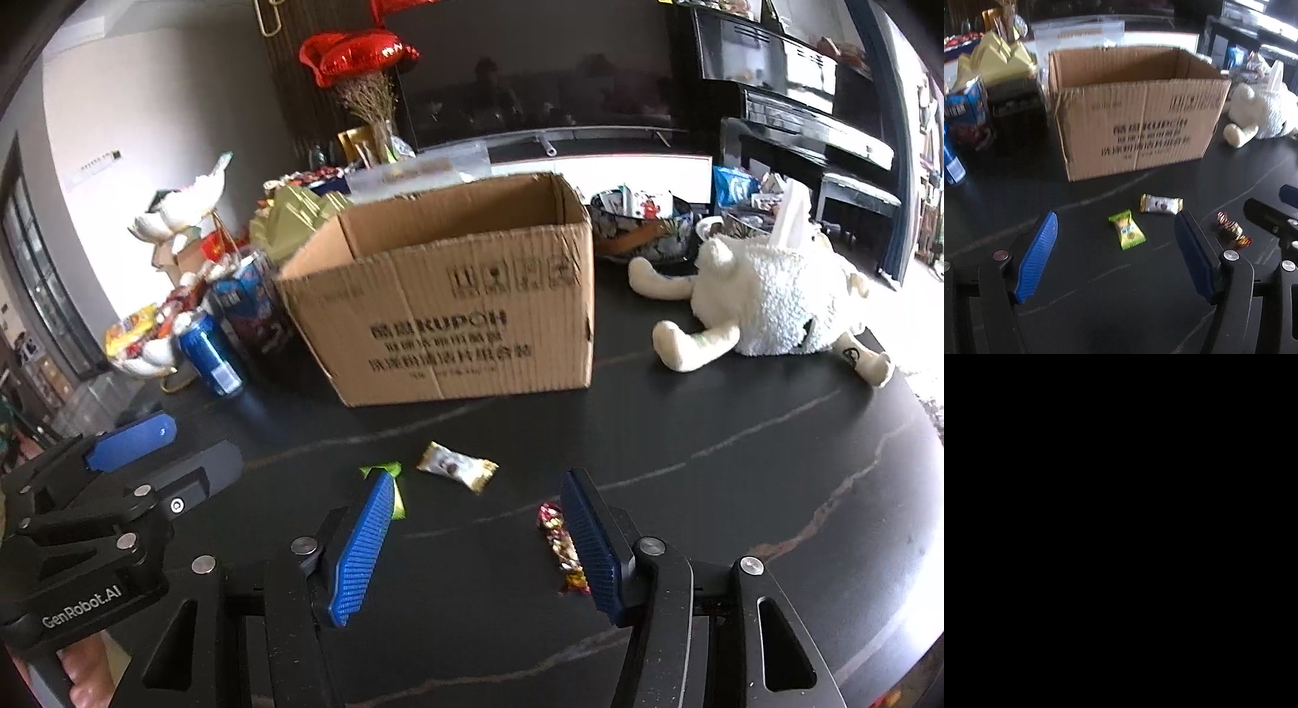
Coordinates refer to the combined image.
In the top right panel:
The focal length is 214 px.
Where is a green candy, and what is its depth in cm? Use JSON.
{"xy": [1127, 228], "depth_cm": 24.9}
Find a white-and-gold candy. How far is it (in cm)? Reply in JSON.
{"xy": [1161, 203], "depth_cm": 27.7}
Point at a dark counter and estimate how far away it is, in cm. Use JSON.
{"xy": [944, 221], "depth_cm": 24.3}
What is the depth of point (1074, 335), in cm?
16.3
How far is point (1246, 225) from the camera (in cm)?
25.7
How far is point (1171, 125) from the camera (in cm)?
27.4
